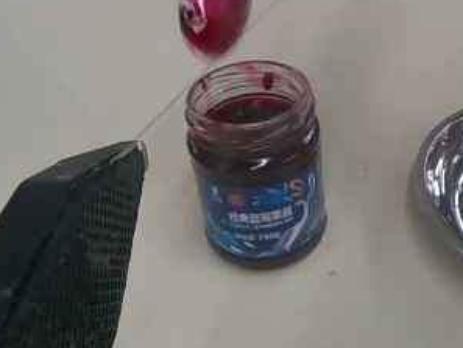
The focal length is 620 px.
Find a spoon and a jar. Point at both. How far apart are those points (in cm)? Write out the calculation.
Spoon: pixel (215, 2), depth ≈ 25.6 cm
Jar: pixel (253, 141), depth ≈ 24.3 cm
Difference across the image ≈ 5.9 cm
Depth difference = 25.6 − 24.3 = 1.3 cm
Total distance = √(difference across the image² + depth difference²) = √(5.9² + 1.3²) = 6.0 cm
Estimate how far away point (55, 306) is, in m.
0.065
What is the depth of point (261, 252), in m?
0.272
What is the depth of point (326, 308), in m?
0.261
